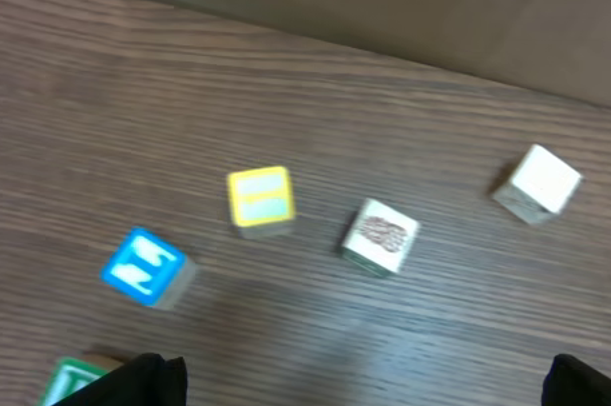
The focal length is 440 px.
Query: Sideways, where's the blue-faced cube at (150, 271) compared to the fingertips? (in inches) Round it. Tell me briefly.
Result: It's 4 inches to the left.
Query: What's the lateral misalignment of the plain cream cube at (542, 184) relative to the jaws? (in inches) Round it. Tell me briefly.
Result: It's 4 inches to the right.
Query: Operator question: is the green-edged cube at (381, 234) to the gripper's left in this view?
Result: no
Query: how far in front of the tool tip is the green-edged cube at (381, 234), along the approach
(in inches) Round it. Tell me briefly.
Result: 5 inches in the pointing direction.
Query: How deep is the blue-faced cube at (150, 271) relative to the fingertips, in the gripper's pointing direction? (in inches) Round it. Tell me briefly.
Result: Approx. 4 inches.
